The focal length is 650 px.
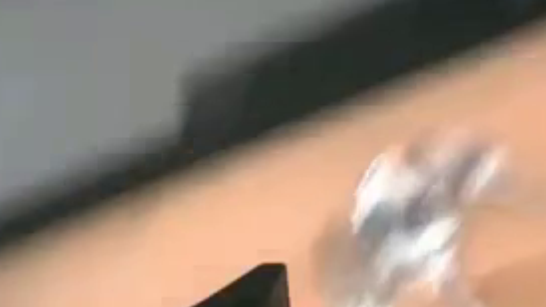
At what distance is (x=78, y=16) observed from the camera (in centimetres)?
160.4

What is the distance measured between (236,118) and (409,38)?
0.336 feet

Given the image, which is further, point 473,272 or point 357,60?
point 357,60

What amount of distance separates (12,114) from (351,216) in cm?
137.3

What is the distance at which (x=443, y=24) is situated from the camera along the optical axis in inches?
13.36

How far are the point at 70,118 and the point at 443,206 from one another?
51.46 inches

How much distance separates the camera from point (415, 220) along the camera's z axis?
1.033ft

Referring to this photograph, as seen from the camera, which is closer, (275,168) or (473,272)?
(473,272)

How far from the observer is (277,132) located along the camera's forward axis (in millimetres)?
357

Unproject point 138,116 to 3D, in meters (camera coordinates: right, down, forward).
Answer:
(-0.280, -0.077, 1.466)

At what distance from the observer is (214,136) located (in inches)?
14.12

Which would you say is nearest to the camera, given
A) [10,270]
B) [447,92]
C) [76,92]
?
[447,92]

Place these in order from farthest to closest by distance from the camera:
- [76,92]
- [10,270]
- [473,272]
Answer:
[76,92] > [10,270] > [473,272]

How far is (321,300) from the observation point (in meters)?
0.324

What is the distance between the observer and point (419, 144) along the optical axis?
336mm

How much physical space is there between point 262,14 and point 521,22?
1152 mm

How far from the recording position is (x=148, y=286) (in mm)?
356

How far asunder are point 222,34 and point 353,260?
3.926 ft

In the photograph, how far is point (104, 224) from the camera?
37.7cm

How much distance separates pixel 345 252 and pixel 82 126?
4.114 ft

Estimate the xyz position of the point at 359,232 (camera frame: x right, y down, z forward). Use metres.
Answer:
(0.045, 0.040, 0.328)

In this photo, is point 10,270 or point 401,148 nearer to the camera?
point 401,148

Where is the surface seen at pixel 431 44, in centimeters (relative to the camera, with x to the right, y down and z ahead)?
(8.5, -5.8, 33.8)
